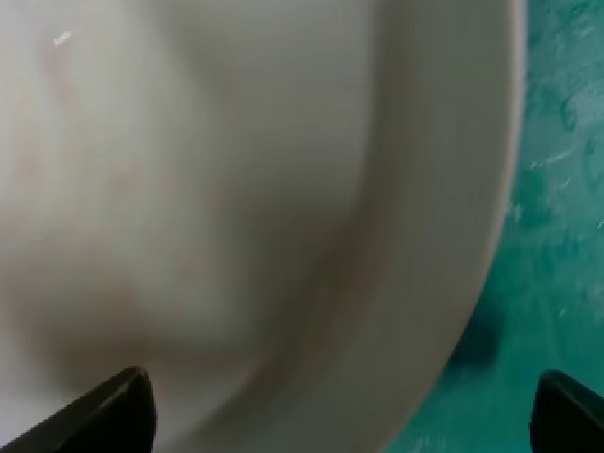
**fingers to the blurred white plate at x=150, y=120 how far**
about 2.3 inches

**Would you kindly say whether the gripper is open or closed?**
Open

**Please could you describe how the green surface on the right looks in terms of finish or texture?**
Glossy, with small bright highlights

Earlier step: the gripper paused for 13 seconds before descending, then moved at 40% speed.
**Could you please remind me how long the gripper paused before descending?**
13 seconds

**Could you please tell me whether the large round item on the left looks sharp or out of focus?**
Out of focus

